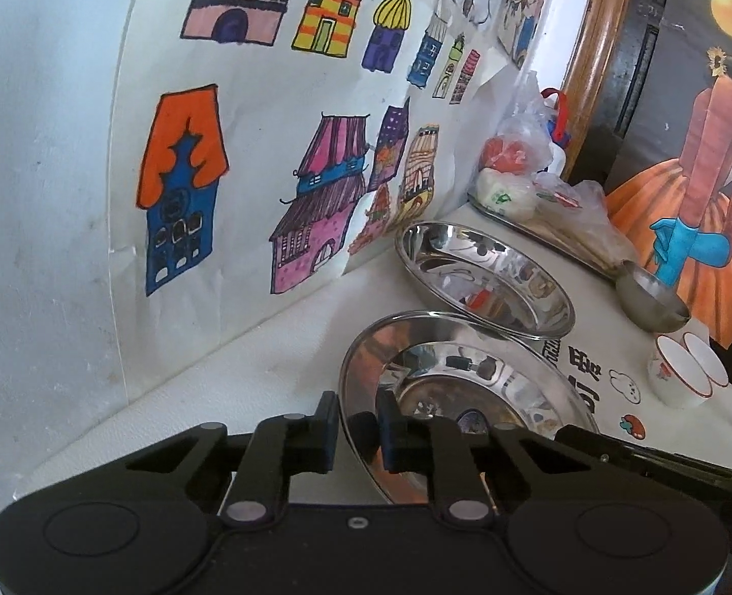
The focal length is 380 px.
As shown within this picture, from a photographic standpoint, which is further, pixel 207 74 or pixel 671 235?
pixel 671 235

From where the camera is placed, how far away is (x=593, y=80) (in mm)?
522

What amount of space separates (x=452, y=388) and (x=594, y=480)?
148 mm

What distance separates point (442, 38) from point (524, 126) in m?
0.346

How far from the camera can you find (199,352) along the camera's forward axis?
0.598 feet

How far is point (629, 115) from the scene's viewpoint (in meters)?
0.671

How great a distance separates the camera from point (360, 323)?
248 mm

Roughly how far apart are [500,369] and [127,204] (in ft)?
0.679

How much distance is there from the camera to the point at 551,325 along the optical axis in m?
0.280

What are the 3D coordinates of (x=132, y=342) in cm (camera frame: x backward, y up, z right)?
(-13.9, -1.8, -9.9)

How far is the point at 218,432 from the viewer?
0.088 meters

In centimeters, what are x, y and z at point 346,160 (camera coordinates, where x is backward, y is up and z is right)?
(-21.3, 8.1, -1.1)

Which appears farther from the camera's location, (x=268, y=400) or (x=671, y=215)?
(x=671, y=215)

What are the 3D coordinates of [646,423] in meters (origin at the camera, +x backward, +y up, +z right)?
(-0.245, -0.104, 0.240)

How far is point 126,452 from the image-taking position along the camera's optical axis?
128mm

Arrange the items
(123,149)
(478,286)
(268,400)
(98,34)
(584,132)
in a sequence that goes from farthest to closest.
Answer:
(584,132) > (478,286) > (268,400) > (123,149) > (98,34)

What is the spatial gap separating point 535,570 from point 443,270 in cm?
29.1

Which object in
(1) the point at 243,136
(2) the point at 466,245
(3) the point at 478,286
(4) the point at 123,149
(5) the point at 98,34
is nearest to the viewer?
(5) the point at 98,34

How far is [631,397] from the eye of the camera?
0.885ft

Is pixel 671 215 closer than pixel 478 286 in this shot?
No

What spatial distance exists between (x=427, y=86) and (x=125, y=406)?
29.3 cm

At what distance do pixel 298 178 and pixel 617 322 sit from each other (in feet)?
1.313

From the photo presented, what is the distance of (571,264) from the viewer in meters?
0.489
